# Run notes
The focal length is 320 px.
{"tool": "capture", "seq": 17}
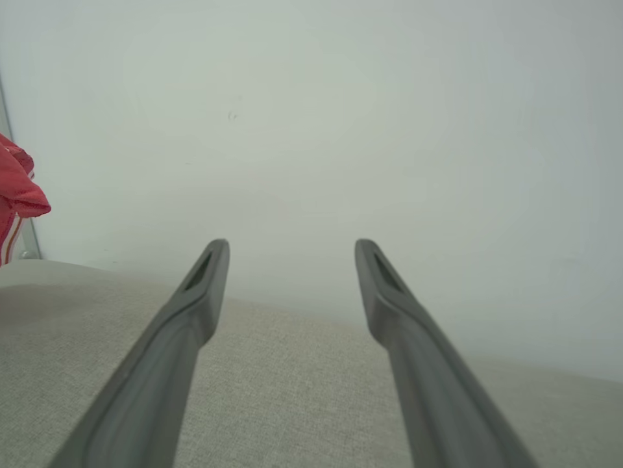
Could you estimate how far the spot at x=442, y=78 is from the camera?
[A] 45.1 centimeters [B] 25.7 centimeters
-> A
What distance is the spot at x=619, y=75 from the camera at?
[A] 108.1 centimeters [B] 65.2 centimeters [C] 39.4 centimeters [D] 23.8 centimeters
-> C
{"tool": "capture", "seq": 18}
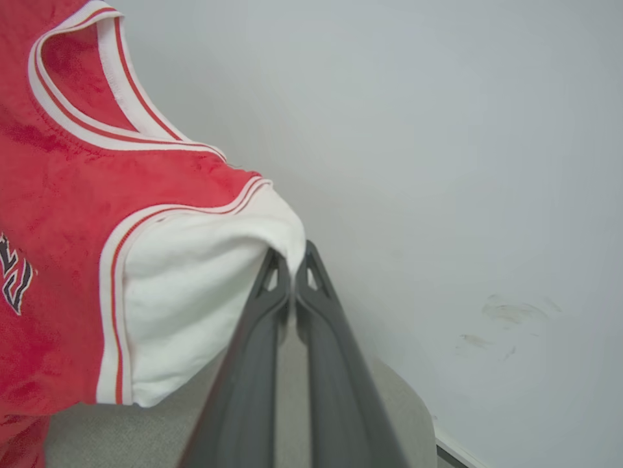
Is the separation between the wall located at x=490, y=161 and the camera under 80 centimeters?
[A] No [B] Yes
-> B
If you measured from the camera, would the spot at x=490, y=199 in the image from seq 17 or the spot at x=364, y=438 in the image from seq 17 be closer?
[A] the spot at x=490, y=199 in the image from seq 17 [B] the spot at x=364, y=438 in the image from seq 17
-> B
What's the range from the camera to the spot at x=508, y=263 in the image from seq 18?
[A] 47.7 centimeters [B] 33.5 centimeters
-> A
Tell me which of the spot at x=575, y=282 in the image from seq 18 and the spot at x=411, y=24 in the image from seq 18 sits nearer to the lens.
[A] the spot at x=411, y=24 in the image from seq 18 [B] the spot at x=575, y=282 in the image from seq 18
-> A
